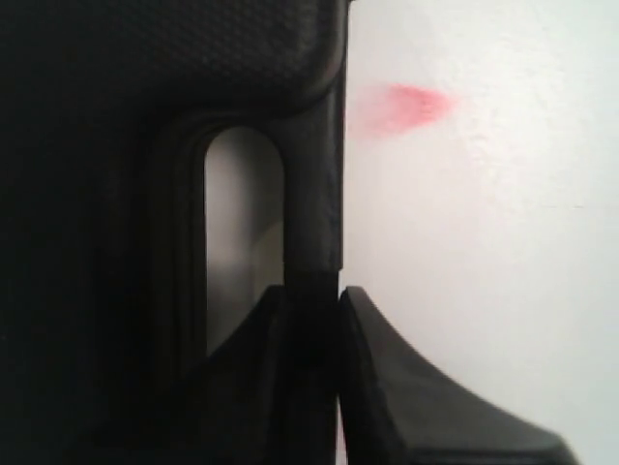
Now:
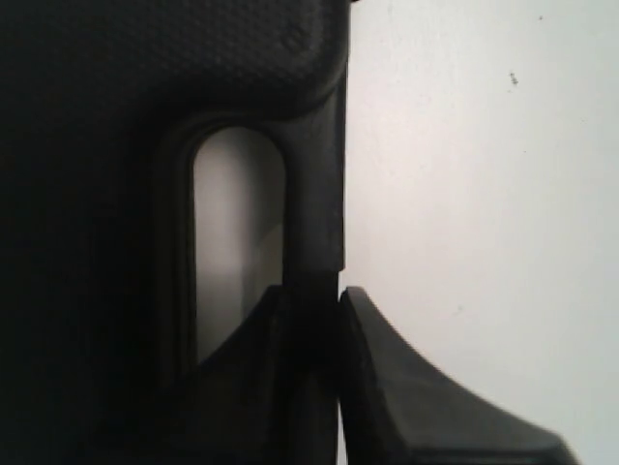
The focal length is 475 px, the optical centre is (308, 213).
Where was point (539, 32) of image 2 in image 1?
out of view
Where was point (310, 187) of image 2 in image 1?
moved
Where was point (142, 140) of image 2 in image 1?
moved
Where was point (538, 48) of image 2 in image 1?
out of view
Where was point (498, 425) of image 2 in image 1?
on the gripper
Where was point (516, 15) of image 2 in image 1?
out of view
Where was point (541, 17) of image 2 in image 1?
out of view
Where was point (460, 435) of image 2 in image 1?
on the gripper
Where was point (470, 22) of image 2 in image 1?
out of view
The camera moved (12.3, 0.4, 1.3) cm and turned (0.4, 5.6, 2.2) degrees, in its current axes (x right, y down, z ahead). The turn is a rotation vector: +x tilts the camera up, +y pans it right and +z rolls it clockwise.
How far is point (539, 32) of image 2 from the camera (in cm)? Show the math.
Match in image 1: out of view, so can't triangulate
Estimated depth: about 14.5 cm
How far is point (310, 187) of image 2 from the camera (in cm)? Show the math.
Match in image 1: it moved, so can't triangulate
Estimated depth: about 11.0 cm
